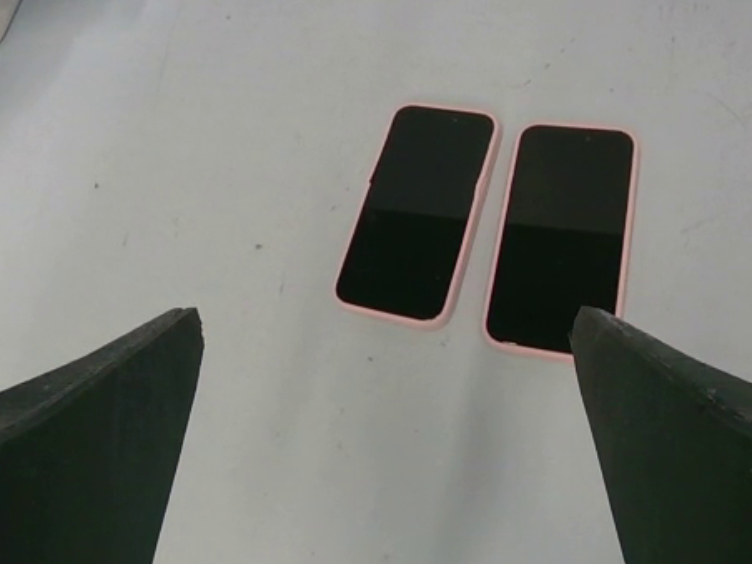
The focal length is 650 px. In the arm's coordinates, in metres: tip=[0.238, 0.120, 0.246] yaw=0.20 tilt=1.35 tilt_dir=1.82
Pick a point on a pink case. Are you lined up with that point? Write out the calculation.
Pink case: pixel (494, 138)
Going straight down, the gripper lands at: (490, 463)
Gap right in the image: about 0.018 m
Gap up in the image: about 0.196 m
Image right, in the arm's axes = (cos(yaw), sin(yaw)) = (cos(0.20), sin(0.20)) = (0.980, 0.199)
Image up, in the arm's axes = (-sin(yaw), cos(yaw)) = (-0.199, 0.980)
Move = gap right * image right + gap up * image up = 0.018 * (0.980, 0.199) + 0.196 * (-0.199, 0.980) = (-0.021, 0.196) m
Target = tip + move = (0.238, 0.120) + (-0.021, 0.196) = (0.217, 0.316) m
Length of the move = sqrt((-0.021)^2 + 0.196^2) = 0.197 m
Lined up (within 0.02 m)? 0.197 >= 0.02, so no
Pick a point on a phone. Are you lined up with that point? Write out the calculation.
Phone: pixel (406, 255)
Going straight down, the gripper lands at: (490, 463)
Gap right in the image: about -0.041 m
Gap up in the image: about 0.123 m
Image right, in the arm's axes = (cos(yaw), sin(yaw)) = (cos(0.20), sin(0.20)) = (0.980, 0.199)
Image up, in the arm's axes = (-sin(yaw), cos(yaw)) = (-0.199, 0.980)
Move = gap right * image right + gap up * image up = -0.041 * (0.980, 0.199) + 0.123 * (-0.199, 0.980) = (-0.065, 0.112) m
Target = tip + move = (0.238, 0.120) + (-0.065, 0.112) = (0.173, 0.232) m
Length of the move = sqrt((-0.065)^2 + 0.112^2) = 0.129 m
Lined up (within 0.02 m)? 0.129 >= 0.02, so no
